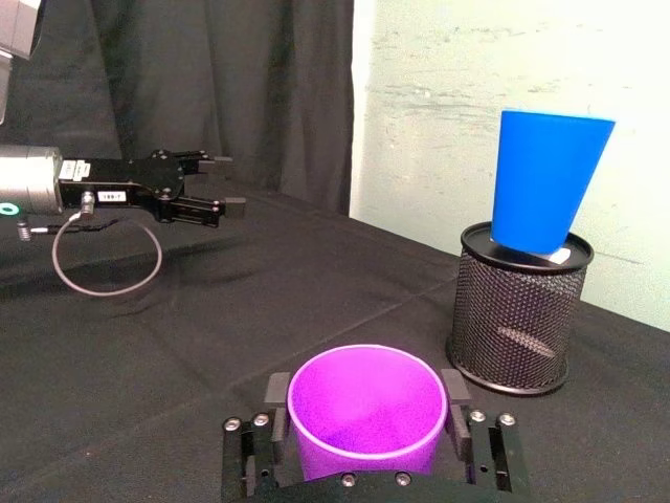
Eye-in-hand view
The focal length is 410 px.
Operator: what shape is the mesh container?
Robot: It's a cylinder.
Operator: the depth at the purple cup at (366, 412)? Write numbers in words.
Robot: Seventeen centimetres.
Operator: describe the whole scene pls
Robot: The near gripper has a purple cup between its fingers at the bottom of the view. On the right, a blue cup is perched in the top of a black mesh holder, in front of a pale scuffed wall. A second robot arm with a black gripper reaches in from the left, with a dark curtain behind it.
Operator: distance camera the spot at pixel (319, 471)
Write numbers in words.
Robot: Thirteen centimetres.
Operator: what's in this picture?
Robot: A gripper holds a purple cup over a black cloth surface, with a blue cup sitting in a black mesh holder and another robot arm off to the left.
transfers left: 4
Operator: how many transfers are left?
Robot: There are 4 transfers left.
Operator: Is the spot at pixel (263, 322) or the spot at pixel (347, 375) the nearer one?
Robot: The spot at pixel (347, 375).
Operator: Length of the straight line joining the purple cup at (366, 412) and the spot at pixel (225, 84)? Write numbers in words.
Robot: Eighty centimetres.
